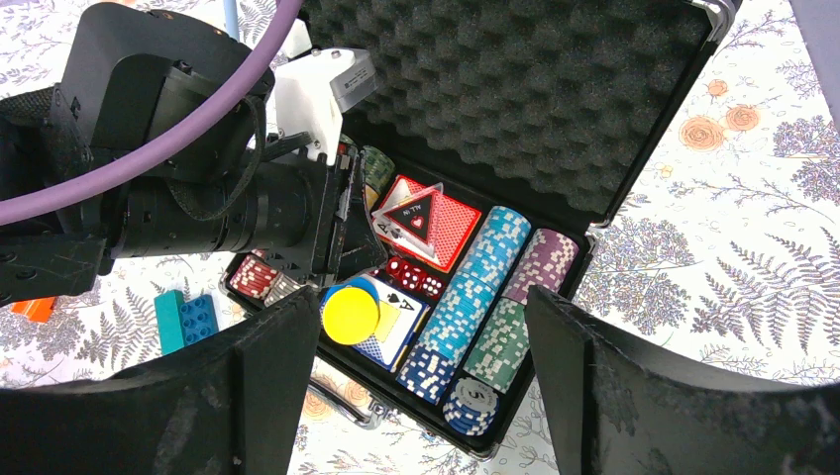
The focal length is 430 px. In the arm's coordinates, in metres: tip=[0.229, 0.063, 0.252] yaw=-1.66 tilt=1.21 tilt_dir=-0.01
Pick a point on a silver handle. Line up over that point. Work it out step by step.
Silver handle: at (366, 421)
Spot straight below the gripper: (473, 347)
Error right in the picture: about -0.101 m
Error up in the picture: about -0.059 m
Picture right, in the arm's axes = (cos(yaw), sin(yaw)) = (cos(-1.66), sin(-1.66)) = (-0.089, -0.996)
Picture up, in the arm's axes = (-sin(yaw), cos(yaw)) = (0.996, -0.089)
Move = error right * picture right + error up * picture up = -0.101 * (-0.089, -0.996) + (-0.059) * (0.996, -0.089) = (-0.050, 0.106) m
Goal = tip + move = (0.229, 0.063) + (-0.050, 0.106) = (0.179, 0.169) m
Length of the move = sqrt((-0.050)^2 + 0.106^2) = 0.117 m
Lined up before moving (within 0.02 m)? 0.117 >= 0.02, so no
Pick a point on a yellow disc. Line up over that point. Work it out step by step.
Yellow disc: at (351, 311)
Spot straight below the gripper: (473, 347)
Error right in the picture: about -0.106 m
Error up in the picture: about 0.033 m
Picture right, in the arm's axes = (cos(yaw), sin(yaw)) = (cos(-1.66), sin(-1.66)) = (-0.089, -0.996)
Picture up, in the arm's axes = (-sin(yaw), cos(yaw)) = (0.996, -0.089)
Move = error right * picture right + error up * picture up = -0.106 * (-0.089, -0.996) + 0.033 * (0.996, -0.089) = (0.042, 0.103) m
Goal = tip + move = (0.229, 0.063) + (0.042, 0.103) = (0.271, 0.166) m
Length of the move = sqrt(0.042^2 + 0.103^2) = 0.111 m
Lined up before moving (within 0.02 m)? 0.111 >= 0.02, so no
